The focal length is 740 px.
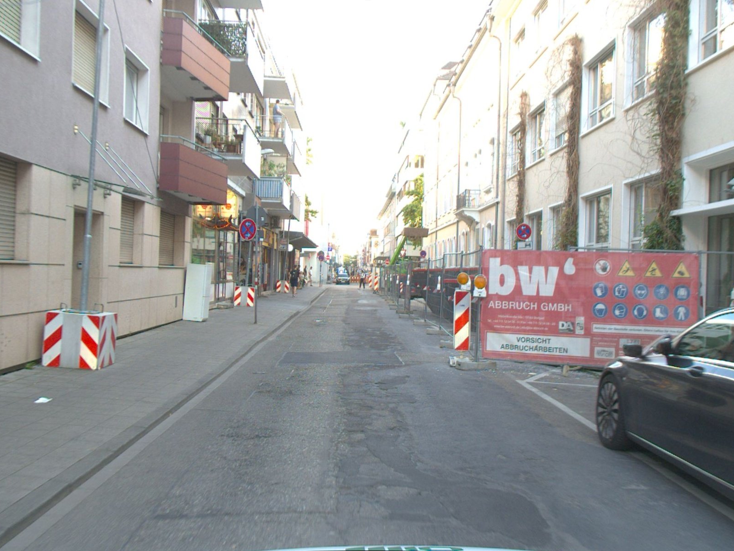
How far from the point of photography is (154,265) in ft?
55.6

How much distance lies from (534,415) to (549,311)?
13.2 ft

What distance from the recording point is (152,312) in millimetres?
16836

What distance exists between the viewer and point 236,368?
1257cm

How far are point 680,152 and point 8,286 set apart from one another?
13.4 m

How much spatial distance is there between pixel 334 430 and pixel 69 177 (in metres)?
6.72

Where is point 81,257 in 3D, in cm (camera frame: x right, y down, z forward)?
(-519, -30, 1346)

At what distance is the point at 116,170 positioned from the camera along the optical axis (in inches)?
550

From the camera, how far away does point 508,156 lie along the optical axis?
33938 mm

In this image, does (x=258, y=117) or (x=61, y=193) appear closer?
(x=61, y=193)

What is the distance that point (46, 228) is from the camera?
10.8m

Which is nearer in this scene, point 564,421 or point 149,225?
point 564,421

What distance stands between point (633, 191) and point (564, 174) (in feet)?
18.9

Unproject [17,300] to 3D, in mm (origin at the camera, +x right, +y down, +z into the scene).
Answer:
(-4720, 319, 10003)

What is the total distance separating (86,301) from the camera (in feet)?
36.4

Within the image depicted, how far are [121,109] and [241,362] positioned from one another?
5.20 m

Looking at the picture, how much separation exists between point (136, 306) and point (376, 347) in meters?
5.17

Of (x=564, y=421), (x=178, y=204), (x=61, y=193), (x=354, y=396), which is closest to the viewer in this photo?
(x=564, y=421)

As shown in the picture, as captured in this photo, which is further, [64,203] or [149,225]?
[149,225]

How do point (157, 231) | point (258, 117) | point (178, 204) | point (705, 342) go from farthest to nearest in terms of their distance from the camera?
point (258, 117) → point (178, 204) → point (157, 231) → point (705, 342)

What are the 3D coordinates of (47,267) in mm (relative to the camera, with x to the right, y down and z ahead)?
(-4712, -120, 10896)

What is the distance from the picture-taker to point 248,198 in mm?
32064

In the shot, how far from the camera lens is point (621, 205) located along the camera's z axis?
19685 millimetres
